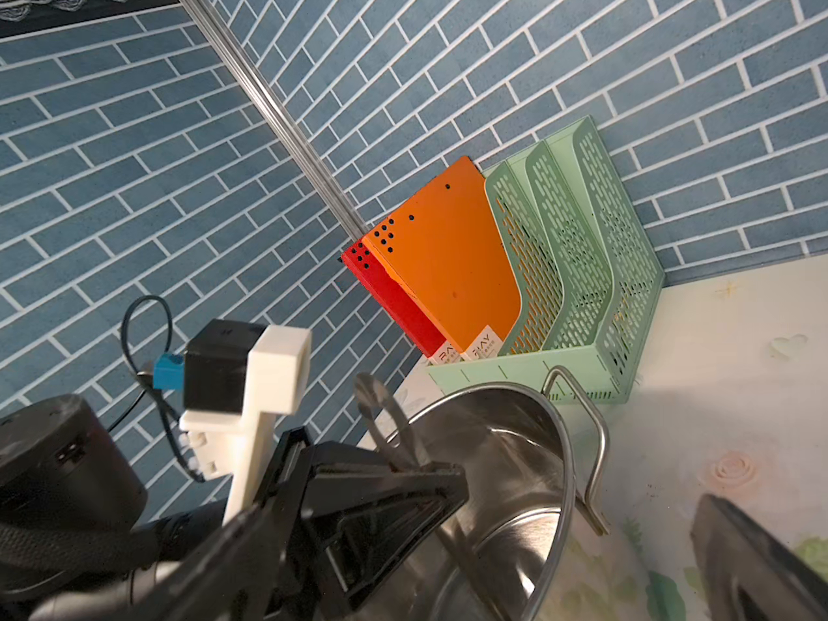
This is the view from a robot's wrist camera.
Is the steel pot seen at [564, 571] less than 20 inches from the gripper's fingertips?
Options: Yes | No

Yes

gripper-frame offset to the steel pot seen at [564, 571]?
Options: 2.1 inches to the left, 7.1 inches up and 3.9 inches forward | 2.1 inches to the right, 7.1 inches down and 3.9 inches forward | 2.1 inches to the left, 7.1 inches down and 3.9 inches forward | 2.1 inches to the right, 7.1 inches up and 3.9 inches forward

2.1 inches to the right, 7.1 inches down and 3.9 inches forward

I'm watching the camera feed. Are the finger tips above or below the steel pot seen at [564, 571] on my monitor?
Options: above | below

above

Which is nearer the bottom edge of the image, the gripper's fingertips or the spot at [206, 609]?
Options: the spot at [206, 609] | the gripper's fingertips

the spot at [206, 609]

